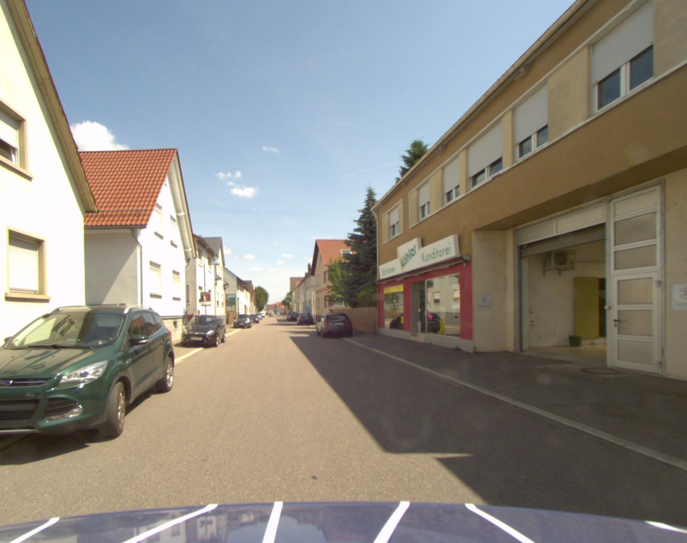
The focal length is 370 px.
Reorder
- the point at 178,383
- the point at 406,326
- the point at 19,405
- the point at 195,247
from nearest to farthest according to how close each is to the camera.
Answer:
the point at 19,405
the point at 178,383
the point at 406,326
the point at 195,247

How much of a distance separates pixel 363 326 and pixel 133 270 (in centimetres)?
1641

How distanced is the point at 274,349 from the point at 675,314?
470 inches

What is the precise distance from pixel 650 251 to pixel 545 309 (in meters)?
4.79

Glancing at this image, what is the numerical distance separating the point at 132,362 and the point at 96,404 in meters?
1.18

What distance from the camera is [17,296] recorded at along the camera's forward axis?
725cm

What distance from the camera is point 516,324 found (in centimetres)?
1266

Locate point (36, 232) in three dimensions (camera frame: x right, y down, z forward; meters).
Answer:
(-7.30, -0.96, 7.88)

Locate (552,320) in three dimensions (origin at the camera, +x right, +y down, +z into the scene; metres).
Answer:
(6.53, 1.67, 13.32)

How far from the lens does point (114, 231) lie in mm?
13298

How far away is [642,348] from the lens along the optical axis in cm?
883

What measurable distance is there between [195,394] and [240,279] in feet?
184

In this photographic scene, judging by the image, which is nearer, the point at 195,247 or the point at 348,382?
the point at 348,382

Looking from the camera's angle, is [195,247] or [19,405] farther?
[195,247]

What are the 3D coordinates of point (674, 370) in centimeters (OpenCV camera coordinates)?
(614, 195, 815)

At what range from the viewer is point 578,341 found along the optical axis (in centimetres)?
1302

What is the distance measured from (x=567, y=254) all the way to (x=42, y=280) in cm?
1485

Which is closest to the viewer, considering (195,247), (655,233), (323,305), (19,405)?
(19,405)

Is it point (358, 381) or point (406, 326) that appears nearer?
point (358, 381)

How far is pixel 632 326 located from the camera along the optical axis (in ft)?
29.9

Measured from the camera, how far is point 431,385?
8.50m

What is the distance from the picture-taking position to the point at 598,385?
8.31 metres

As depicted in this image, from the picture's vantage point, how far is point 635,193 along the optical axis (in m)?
9.27
